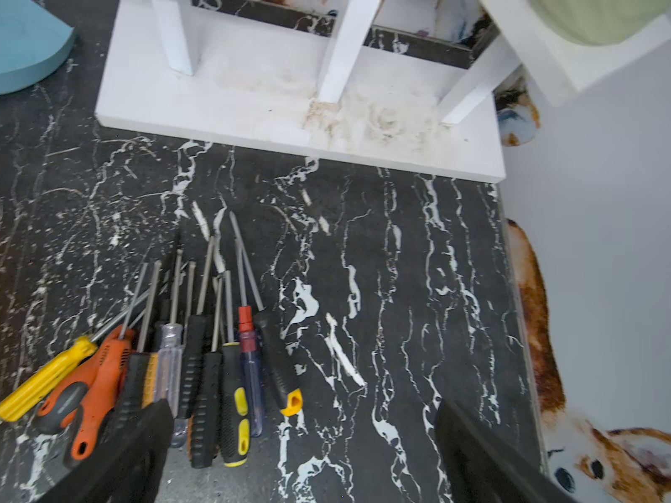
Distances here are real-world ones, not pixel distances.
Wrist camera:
the point at (181,288) distance from the point at (60,110)	20.8 cm
the point at (60,110) range from camera	25.3 cm
the point at (109,29) range from camera	28.6 cm
